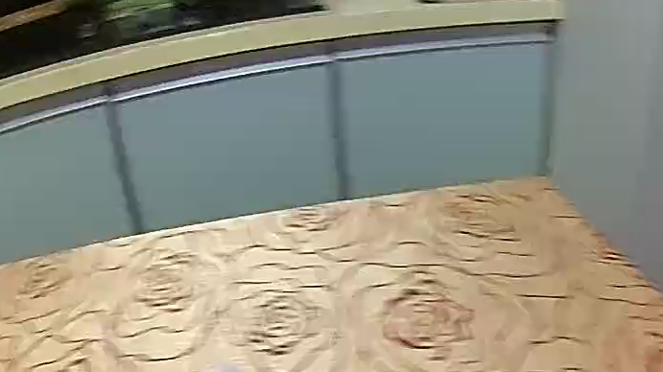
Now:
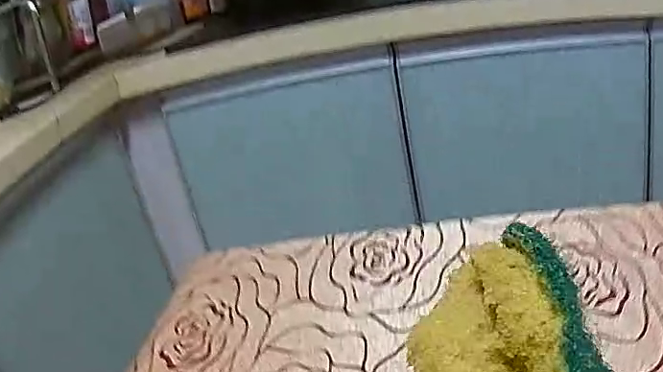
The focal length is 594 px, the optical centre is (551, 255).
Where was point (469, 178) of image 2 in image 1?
[182, 203]
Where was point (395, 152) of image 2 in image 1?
[117, 183]
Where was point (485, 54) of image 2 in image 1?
[187, 86]
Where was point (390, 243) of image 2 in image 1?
[55, 263]
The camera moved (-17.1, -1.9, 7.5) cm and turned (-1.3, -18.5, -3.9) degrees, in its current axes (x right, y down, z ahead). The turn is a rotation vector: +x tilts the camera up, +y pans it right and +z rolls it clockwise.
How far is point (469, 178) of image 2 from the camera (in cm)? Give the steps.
Same point in image 1: (182, 203)
Lens distortion: too large to triangulate
Estimated depth: about 87.3 cm
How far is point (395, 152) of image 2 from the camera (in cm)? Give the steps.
Same point in image 1: (117, 183)
Lens distortion: too large to triangulate
Estimated depth: about 82.8 cm
